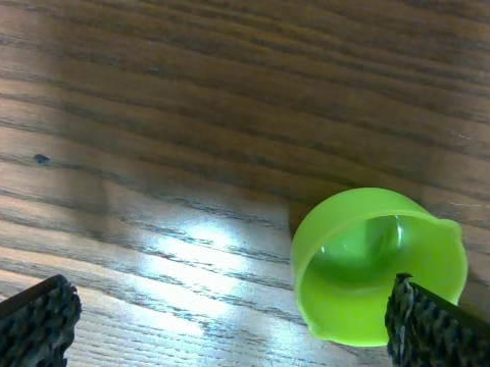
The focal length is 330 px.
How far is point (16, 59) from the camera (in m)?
0.101
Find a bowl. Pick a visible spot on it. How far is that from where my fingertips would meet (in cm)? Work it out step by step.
Where the fingertips would meet: pixel (231, 300), depth ~ 9.5 cm
Bowl: pixel (370, 238), depth ~ 11.0 cm
Ahead = object depth - fingertip depth = 11.0 - 9.5 = 1.5 cm
Right of the fingertips ~ 4.6 cm
Down from the fingertips ~ -1.6 cm
Total distance = sqrt(ahead**2 + right**2 + down**2) = sqrt(1.5**2 + 4.6**2 + (-1.6)**2) = 5.1 cm
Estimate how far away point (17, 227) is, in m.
0.116
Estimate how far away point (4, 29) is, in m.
0.099
